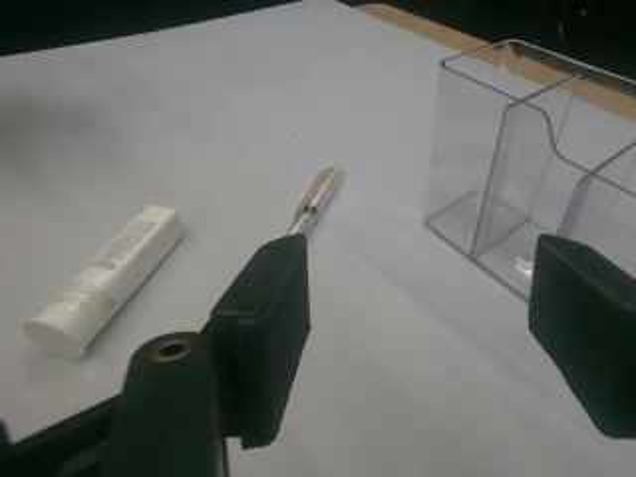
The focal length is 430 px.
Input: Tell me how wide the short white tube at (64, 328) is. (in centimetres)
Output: 2.5 centimetres
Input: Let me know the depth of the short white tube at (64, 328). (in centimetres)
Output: 18.4 centimetres
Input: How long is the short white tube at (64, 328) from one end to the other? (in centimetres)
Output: 9.0 centimetres
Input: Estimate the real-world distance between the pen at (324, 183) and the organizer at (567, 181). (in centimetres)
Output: 16.1 centimetres
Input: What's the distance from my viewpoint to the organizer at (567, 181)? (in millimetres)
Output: 175 millimetres
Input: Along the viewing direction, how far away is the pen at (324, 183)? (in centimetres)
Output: 29.1 centimetres
